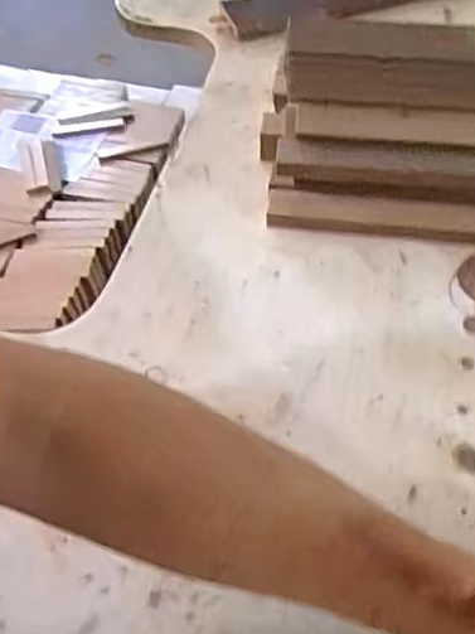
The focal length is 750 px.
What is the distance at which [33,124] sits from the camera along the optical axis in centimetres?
191.2

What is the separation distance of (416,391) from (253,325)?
11.8 cm

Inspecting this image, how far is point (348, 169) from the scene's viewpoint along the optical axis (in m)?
0.557

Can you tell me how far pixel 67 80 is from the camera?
2117 mm

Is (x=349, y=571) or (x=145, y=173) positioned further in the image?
(x=145, y=173)

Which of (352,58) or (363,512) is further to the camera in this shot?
(352,58)

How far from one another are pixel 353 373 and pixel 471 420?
7.9cm

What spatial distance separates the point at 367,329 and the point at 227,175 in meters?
0.180

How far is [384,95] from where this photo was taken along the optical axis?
1.767 ft

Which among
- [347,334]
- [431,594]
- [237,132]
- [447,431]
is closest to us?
[431,594]

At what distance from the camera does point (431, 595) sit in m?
0.341

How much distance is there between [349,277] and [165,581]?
0.812 feet

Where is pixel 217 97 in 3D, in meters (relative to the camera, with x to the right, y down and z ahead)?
(-0.018, -0.198, 0.667)

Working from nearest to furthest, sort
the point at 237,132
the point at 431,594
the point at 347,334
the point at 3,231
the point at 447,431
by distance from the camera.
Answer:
the point at 431,594, the point at 447,431, the point at 347,334, the point at 237,132, the point at 3,231

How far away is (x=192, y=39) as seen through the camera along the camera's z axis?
29.43 inches

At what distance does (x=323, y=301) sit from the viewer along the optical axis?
0.533 meters

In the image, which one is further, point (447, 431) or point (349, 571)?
point (447, 431)

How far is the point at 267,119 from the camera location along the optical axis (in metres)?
0.614

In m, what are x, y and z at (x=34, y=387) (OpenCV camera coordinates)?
(-0.089, 0.031, 0.331)

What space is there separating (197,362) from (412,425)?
0.476 ft

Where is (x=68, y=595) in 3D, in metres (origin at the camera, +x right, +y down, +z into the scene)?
(-0.091, 0.150, 0.413)

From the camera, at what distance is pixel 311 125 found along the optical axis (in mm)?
559

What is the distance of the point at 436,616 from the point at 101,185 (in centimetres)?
152.0
